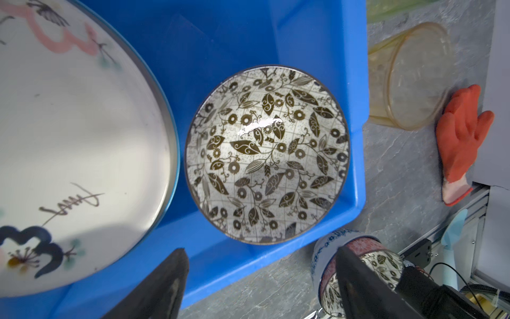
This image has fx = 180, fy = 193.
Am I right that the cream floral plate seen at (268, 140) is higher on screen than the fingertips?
Yes.
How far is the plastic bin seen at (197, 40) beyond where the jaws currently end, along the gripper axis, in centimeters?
Roughly 13.9 centimeters ahead of the tips.
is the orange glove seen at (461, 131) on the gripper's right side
yes
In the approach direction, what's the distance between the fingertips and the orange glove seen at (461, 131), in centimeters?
Estimated 23.6 centimeters.
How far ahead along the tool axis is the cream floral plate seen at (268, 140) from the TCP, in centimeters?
Approximately 9.7 centimeters.
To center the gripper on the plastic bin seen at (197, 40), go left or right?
It's left for the plastic bin seen at (197, 40).
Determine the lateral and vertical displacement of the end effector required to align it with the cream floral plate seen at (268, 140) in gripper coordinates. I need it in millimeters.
Shift 11 millimeters to the right and 24 millimeters up.
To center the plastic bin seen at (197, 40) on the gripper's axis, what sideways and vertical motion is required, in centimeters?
In the tool frame, pointing the fingers straight at the plastic bin seen at (197, 40) calls for a shift of 5.6 centimeters to the left and 10.3 centimeters up.
